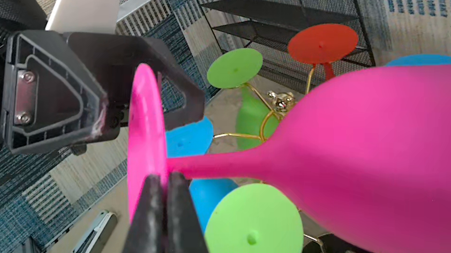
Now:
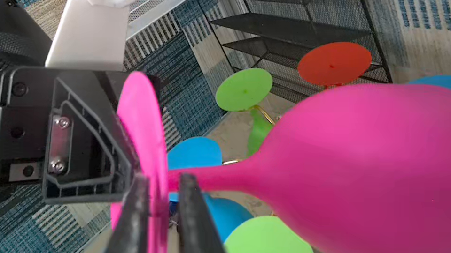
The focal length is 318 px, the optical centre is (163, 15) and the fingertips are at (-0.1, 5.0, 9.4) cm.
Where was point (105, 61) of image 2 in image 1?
[104, 27]
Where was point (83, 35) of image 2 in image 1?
[83, 2]
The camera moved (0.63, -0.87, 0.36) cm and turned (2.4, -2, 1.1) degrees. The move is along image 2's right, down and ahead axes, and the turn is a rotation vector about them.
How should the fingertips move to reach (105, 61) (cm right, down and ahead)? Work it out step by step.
In image 1: (104, 27)
Lens distortion: small, but non-square pixels can throw off triangulation
Depth by eye ≈ 21.7 cm
Right of the camera ≈ -3.9 cm
Down from the camera ≈ 3.0 cm
Offset = (right, down, depth) - fingertips = (-3.9, 3.0, 21.7) - (-0.1, 5.0, 9.4) = (-3.8, -2.0, 12.3) cm
If I closed now, would that point be between the fingertips? no
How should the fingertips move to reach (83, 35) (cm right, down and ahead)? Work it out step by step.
In image 1: (83, 2)
Lens distortion: small, but non-square pixels can throw off triangulation
Depth by eye ≈ 20.3 cm
Right of the camera = (x - centre x) * depth / focal length = (83 - 163) * 20.3 / 318 = -5.1 cm
Down from the camera = (y - centre y) * depth / focal length = (35 - 15) * 20.3 / 318 = 1.3 cm
Offset = (right, down, depth) - fingertips = (-5.1, 1.3, 20.3) - (-0.1, 5.0, 9.4) = (-5.0, -3.7, 10.9) cm
If I closed now, would that point be between the fingertips? no
